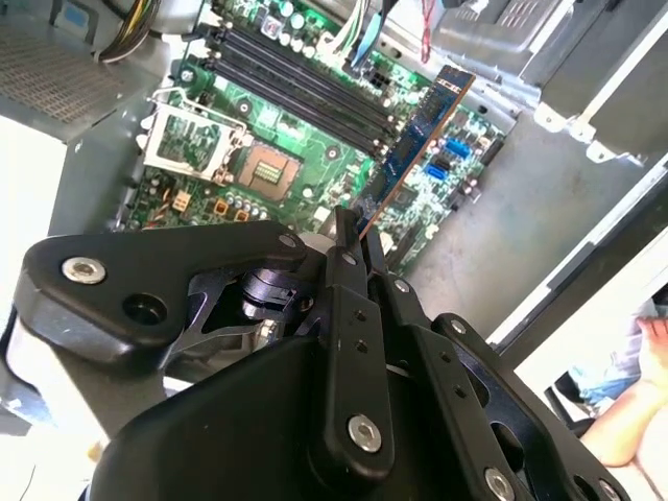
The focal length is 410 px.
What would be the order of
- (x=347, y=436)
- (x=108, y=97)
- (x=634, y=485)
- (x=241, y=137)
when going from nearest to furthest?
(x=347, y=436) → (x=108, y=97) → (x=241, y=137) → (x=634, y=485)

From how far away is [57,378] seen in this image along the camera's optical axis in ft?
0.211

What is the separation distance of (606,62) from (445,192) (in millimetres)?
142

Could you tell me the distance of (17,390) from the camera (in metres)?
0.075

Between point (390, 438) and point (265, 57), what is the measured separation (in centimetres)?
27.7

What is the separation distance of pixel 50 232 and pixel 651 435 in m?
1.094

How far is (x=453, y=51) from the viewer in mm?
259

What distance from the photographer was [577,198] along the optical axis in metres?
0.254

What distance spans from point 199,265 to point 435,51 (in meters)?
0.283

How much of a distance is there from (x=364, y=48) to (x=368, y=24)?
1.6 centimetres

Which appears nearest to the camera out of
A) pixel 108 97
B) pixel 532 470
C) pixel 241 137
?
pixel 532 470

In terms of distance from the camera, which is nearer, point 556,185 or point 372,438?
point 372,438

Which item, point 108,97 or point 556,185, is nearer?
point 108,97

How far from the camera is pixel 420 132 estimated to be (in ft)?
0.459

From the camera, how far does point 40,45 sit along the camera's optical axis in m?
0.238

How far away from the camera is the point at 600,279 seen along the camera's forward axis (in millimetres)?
217

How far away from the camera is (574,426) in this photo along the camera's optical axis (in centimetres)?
98.5

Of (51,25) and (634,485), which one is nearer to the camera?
(51,25)

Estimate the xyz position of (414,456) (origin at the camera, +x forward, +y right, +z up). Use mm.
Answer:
(71, 14, -36)

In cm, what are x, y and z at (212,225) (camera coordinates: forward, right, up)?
(10.0, -2.9, 0.6)

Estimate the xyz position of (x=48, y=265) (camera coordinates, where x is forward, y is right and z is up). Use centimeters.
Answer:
(6.6, -4.6, -0.3)

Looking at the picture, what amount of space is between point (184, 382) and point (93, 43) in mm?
237

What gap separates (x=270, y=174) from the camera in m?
0.333
